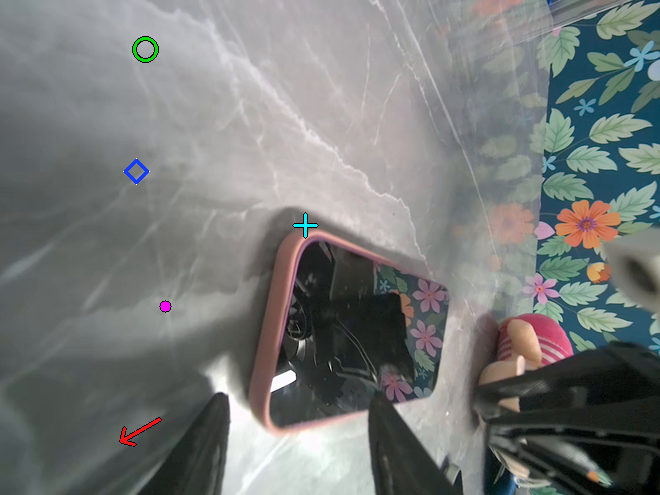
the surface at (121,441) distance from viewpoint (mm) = 75
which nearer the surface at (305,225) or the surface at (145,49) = surface at (145,49)
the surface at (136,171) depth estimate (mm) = 74
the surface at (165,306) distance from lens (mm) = 82
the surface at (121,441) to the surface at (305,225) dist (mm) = 94
